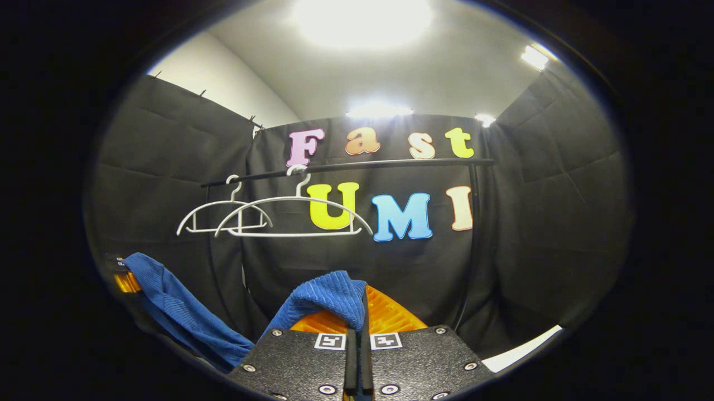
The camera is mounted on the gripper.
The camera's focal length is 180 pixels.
[INFO] the spot at pixel (450, 277) camera depth: 873 mm
[INFO] sensor-to-spot at pixel (454, 98) distance: 2093 mm
[INFO] the spot at pixel (375, 132) distance from lens: 1168 mm
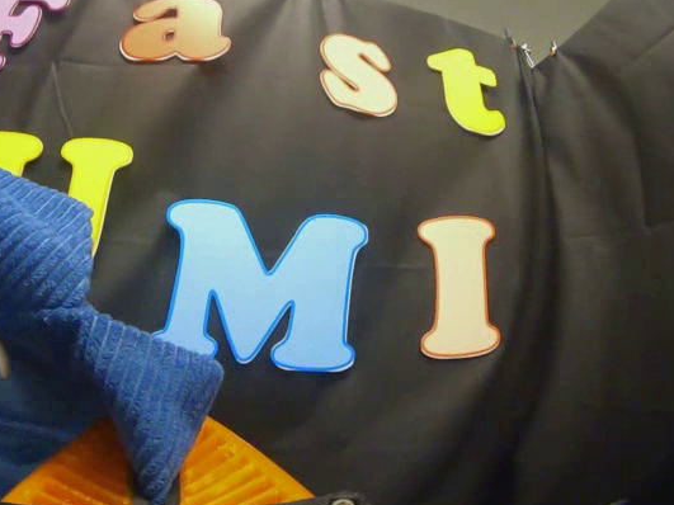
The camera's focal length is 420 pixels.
[INFO] the spot at pixel (229, 344) camera depth: 623 mm
[INFO] sensor-to-spot at pixel (175, 180) distance: 642 mm
[INFO] the spot at pixel (67, 327) distance from lens: 86 mm
